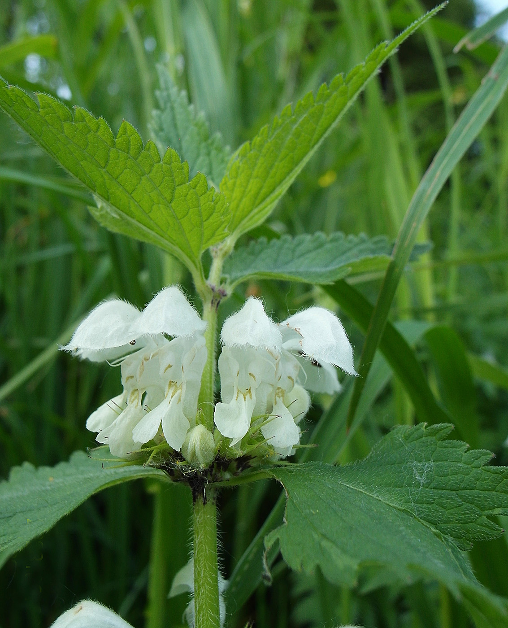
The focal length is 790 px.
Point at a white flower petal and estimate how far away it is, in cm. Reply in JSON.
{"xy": [105, 331], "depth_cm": 12.6}
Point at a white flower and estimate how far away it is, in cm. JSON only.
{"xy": [146, 368], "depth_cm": 13.0}
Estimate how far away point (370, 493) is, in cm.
11.6
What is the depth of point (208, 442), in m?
0.12
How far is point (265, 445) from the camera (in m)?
0.12
